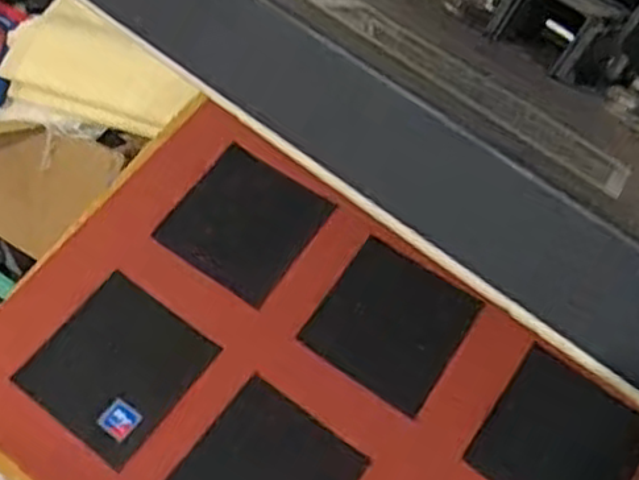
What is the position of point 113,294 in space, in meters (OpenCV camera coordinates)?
(-0.133, 0.035, 0.557)

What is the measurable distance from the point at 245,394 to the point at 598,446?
21.8 cm

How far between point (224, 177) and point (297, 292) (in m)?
0.098

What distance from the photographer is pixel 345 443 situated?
1.758 ft

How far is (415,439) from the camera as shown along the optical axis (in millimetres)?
544

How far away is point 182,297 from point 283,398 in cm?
9.3

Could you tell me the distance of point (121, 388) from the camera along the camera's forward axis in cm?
53.1

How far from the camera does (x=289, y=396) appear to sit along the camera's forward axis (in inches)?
21.52

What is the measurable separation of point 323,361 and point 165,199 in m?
0.154

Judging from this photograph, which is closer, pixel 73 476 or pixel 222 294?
pixel 73 476

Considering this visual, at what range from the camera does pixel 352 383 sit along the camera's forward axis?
56.0cm

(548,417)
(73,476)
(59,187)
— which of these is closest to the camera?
(73,476)

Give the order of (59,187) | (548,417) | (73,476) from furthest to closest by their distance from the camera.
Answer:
(59,187), (548,417), (73,476)

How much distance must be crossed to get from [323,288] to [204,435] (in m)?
0.125

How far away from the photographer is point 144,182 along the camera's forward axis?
59.7 centimetres

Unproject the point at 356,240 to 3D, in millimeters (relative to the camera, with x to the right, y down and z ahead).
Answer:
(25, 0, 597)

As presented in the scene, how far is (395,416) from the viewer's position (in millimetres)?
551

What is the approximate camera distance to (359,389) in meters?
0.557

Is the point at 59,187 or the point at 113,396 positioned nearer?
the point at 113,396

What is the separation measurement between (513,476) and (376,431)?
8.7 cm

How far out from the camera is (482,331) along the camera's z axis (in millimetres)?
577

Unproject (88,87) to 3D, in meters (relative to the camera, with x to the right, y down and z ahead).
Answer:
(-0.202, -0.134, 0.751)
